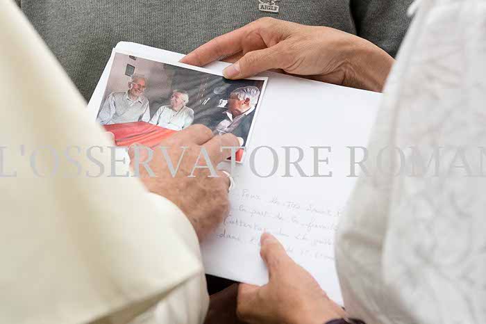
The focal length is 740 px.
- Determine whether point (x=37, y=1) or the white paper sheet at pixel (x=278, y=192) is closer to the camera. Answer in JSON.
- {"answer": "white paper sheet at pixel (x=278, y=192)"}
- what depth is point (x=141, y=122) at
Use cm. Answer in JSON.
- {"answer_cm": 73.6}
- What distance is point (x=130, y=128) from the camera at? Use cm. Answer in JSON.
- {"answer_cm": 73.1}
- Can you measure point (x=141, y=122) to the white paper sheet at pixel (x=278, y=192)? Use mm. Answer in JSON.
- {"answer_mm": 156}
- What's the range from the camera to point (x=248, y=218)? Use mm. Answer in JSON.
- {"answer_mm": 685}
